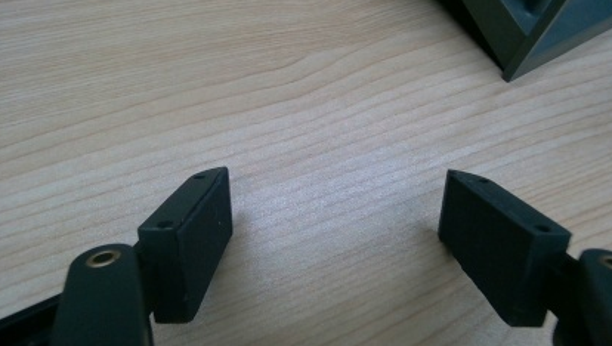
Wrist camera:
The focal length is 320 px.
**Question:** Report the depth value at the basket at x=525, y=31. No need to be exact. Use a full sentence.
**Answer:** The camera is separated from the basket at x=525, y=31 by 13 cm.

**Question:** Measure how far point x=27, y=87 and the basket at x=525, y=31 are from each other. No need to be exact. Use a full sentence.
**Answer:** Measured in 3D, the distance from point x=27, y=87 to the basket at x=525, y=31 is 21 cm.

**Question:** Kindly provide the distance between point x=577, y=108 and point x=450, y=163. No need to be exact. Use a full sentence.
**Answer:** The direct distance between point x=577, y=108 and point x=450, y=163 works out to 7 cm.

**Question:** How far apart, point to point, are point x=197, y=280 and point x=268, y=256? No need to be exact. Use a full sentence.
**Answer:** The real-world distance between point x=197, y=280 and point x=268, y=256 is approximately 4 cm.

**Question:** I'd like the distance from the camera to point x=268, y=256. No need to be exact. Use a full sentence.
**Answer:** The distance from the camera to point x=268, y=256 is 10 cm.

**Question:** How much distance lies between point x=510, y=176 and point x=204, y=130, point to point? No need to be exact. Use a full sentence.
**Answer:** The Euclidean distance from point x=510, y=176 to point x=204, y=130 measures 12 cm.

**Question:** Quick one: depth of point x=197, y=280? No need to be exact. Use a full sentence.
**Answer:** In camera coordinates, point x=197, y=280 has a depth of 7 cm.

